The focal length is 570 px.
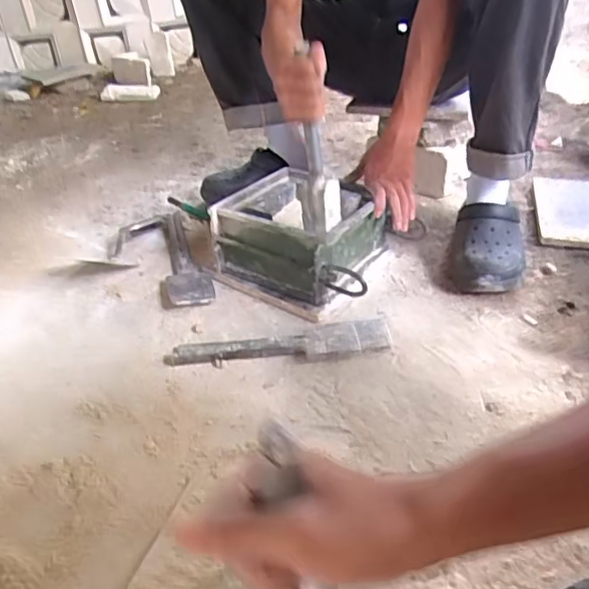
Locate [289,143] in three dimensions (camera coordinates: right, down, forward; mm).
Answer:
(-10, -298, 1147)

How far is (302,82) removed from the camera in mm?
760

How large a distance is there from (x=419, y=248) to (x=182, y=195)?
21.25 inches

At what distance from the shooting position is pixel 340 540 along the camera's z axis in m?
0.252

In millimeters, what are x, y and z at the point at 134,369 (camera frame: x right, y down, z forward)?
(-237, 111, 834)

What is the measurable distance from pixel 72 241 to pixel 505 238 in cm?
79.3

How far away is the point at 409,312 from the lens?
36.37 inches

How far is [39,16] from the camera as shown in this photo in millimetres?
1983

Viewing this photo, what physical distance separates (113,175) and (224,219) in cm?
53.3

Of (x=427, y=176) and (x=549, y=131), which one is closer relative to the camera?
(x=427, y=176)

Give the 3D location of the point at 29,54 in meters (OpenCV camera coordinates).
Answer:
(-0.947, -0.854, 2.050)

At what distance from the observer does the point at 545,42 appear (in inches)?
33.14

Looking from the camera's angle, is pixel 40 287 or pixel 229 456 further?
pixel 40 287

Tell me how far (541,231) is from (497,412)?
459 millimetres

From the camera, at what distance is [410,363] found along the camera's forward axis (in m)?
0.822

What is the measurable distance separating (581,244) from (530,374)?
369mm

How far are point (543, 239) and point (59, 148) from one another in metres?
1.235

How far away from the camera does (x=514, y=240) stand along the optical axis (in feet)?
3.203

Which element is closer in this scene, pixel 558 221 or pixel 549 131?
pixel 558 221

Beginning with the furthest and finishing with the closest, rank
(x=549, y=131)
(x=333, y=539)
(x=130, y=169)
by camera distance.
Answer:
(x=549, y=131)
(x=130, y=169)
(x=333, y=539)

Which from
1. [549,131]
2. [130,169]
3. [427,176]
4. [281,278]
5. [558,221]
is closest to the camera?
[281,278]

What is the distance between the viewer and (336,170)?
1.372m

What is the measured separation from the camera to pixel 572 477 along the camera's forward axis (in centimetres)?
28.0
